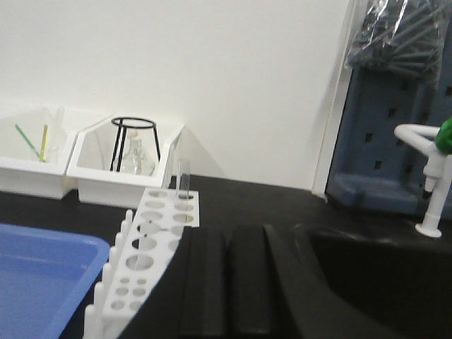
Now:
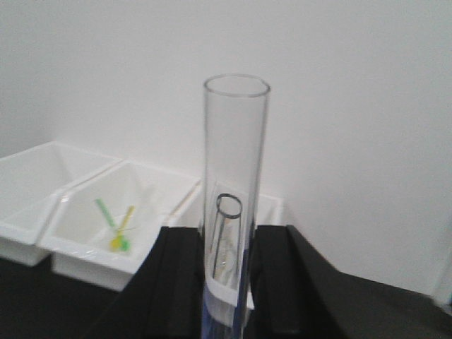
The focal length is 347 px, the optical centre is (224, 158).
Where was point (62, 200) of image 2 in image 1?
out of view
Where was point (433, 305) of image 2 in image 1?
[309, 193]
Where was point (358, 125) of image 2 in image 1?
[237, 54]
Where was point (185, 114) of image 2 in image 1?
[93, 56]
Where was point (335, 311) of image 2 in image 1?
on the gripper
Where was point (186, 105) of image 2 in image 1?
[93, 48]
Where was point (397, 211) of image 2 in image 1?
[276, 123]
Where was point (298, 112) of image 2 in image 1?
[189, 47]
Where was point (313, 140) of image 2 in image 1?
[204, 70]
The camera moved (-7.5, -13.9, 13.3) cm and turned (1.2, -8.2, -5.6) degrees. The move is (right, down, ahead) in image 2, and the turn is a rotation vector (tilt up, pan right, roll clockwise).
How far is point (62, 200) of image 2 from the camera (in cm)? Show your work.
Same point in image 1: out of view, so can't triangulate
Estimated depth: about 50.6 cm
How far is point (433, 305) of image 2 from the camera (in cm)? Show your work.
Same point in image 1: (309, 193)
Lens distortion: small
With the camera's turn undone = (309, 193) rotated by (-1.2, 8.2, 5.6) degrees = (360, 213)
Parallax in y = 213 - 305 = -92 px
Pixels from centre = 213 - 158 = 55 px
Depth = (focal length * move down - pixels from centre * move ahead) / parallax = (347 * (-13.9) - 55 * 13.3) / (-92) = (-4823.3 - 731.5) / (-92) = -5554.8 / (-92) = 60.4 cm
